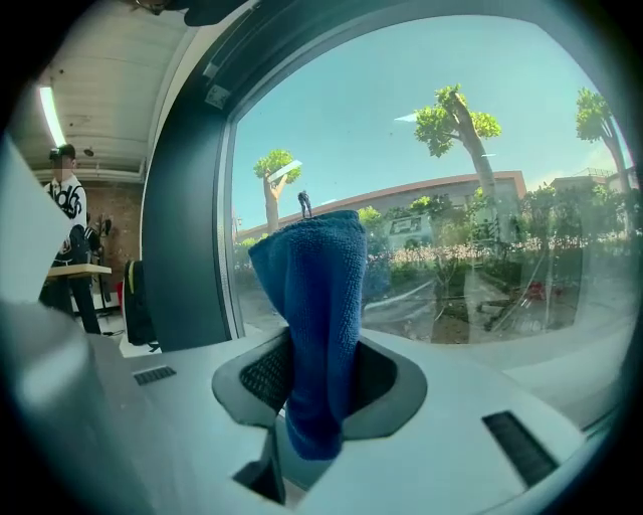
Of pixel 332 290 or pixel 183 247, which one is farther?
pixel 183 247

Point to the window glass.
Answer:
(452, 172)

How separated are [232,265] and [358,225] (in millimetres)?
230

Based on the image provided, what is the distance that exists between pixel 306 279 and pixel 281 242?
24 mm

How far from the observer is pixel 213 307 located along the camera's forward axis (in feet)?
0.698

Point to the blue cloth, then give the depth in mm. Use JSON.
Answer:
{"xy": [316, 323], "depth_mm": 75}

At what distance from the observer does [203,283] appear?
0.204 meters

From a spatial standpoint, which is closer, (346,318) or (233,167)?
(346,318)

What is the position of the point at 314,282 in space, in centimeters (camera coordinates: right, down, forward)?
(-0.4, 1.4, 7.8)

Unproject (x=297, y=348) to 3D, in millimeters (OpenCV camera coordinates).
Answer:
(-13, 53, 77)

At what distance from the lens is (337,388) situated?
0.071 meters

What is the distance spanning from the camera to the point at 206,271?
0.686ft

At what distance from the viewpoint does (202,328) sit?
192mm

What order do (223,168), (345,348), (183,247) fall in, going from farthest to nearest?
1. (223,168)
2. (183,247)
3. (345,348)

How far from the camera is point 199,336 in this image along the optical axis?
18.6 centimetres

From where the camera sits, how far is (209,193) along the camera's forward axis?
21.5 cm

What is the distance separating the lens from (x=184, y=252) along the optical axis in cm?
18.2
